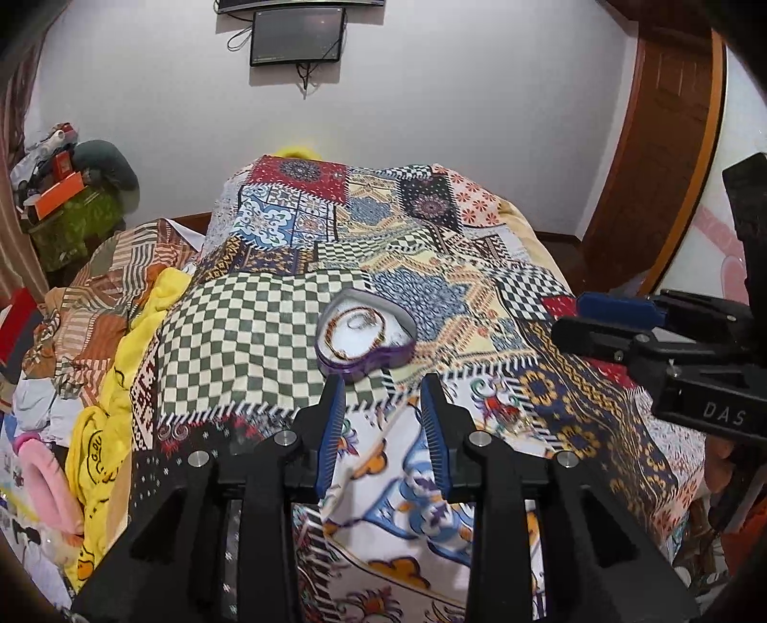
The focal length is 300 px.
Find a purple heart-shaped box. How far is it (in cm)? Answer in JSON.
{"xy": [353, 371], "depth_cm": 26.6}
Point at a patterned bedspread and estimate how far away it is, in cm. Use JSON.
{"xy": [227, 373], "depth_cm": 24.8}
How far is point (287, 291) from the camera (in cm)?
33.2
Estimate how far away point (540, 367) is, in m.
0.274
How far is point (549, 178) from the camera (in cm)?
160.1
